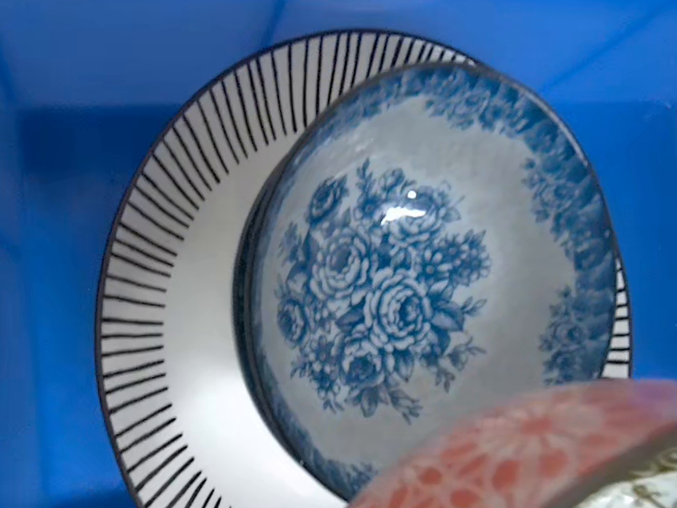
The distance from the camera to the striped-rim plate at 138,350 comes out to 18.4 cm.
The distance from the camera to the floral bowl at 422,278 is 21.4 cm.
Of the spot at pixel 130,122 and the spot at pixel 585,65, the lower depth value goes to the spot at pixel 130,122.
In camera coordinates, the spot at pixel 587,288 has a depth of 19.4 cm.
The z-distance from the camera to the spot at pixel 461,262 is 21.5 cm.
